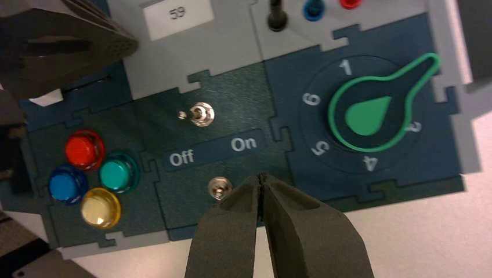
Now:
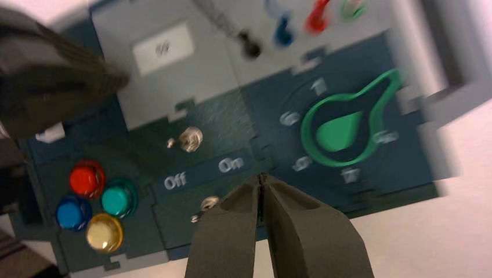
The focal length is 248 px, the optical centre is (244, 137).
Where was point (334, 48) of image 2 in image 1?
[370, 25]
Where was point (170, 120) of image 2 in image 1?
[181, 92]
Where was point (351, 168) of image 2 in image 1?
[373, 156]
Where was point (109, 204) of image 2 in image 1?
[108, 178]
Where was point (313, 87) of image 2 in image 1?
[342, 67]
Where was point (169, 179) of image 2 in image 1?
[176, 155]
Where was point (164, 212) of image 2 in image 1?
[167, 191]
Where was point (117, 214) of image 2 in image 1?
[116, 188]
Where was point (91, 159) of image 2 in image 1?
[90, 128]
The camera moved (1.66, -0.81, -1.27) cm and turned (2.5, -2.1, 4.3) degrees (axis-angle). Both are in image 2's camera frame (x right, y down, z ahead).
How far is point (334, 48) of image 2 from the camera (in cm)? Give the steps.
Same point in image 1: (370, 25)
Lens distortion: small
Without the rotation = (370, 25) rotated by (-2.5, 2.1, -4.3) degrees = (371, 26)
Parallax in x = 371 - 334 = 37 px
Pixels from centre = 371 - 244 = 127 px
Depth = (focal length · move right - pixels from centre · move ahead) / parallax = (248 · 1.66 - 127 · (-1.27)) / 37 = (411.68 - (-161.29)) / 37 = 572.97 / 37 = 15.5 cm
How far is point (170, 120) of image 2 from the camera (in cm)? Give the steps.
Same point in image 1: (181, 92)
Lens distortion: small
Without the rotation = (181, 92) rotated by (-2.5, 2.1, -4.3) degrees = (188, 108)
Parallax in x = 188 - 170 = 18 px
Pixels from centre = 188 - 244 = -56 px
Depth = (focal length · move right - pixels from centre · move ahead) / parallax = (248 · 1.66 - (-56) · (-1.27)) / 18 = (411.68 - 71.12) / 18 = 340.56 / 18 = 18.9 cm
